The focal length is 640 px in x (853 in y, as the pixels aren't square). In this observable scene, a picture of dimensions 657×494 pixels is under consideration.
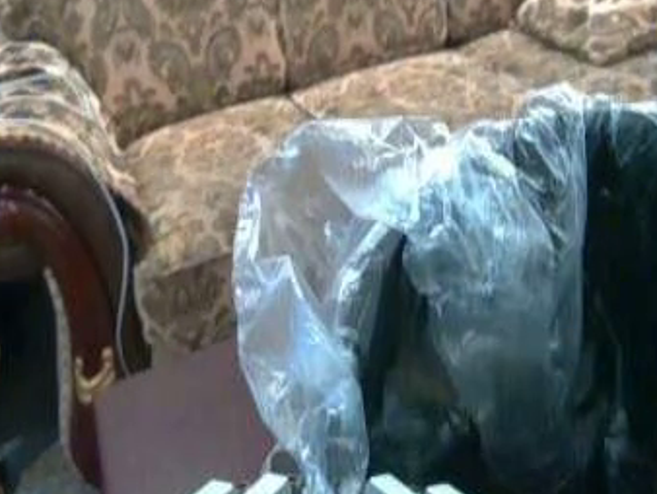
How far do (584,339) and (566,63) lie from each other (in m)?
1.658

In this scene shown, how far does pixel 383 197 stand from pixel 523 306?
51 millimetres

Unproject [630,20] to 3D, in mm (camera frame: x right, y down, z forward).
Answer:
(797, -451, 1732)

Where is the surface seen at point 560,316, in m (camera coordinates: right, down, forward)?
(0.074, 0.017, 0.209)

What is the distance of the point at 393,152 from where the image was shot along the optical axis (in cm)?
21.5

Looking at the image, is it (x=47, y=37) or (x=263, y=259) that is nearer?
(x=263, y=259)

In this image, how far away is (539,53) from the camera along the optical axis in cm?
185.2

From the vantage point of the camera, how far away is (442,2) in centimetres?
199.7

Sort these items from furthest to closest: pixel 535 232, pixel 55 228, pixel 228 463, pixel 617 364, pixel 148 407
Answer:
pixel 55 228
pixel 148 407
pixel 228 463
pixel 617 364
pixel 535 232

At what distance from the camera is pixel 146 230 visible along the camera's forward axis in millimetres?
1281

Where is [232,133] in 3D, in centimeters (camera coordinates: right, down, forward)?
(-24.9, -21.9, 160.5)

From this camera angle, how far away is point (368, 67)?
1.920m

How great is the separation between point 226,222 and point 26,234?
0.385 m

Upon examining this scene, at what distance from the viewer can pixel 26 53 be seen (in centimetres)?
149.7

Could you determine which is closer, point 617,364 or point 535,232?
point 535,232

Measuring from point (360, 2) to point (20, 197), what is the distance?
3.663ft

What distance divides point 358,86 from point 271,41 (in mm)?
270

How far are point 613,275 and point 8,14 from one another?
1660 mm

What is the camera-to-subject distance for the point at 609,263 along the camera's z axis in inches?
9.60

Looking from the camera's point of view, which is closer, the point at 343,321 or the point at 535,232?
the point at 343,321

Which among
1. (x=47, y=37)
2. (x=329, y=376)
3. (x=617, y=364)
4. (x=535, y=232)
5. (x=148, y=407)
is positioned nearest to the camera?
(x=329, y=376)

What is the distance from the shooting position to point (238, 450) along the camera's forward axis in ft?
2.424

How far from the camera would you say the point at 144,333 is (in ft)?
4.167
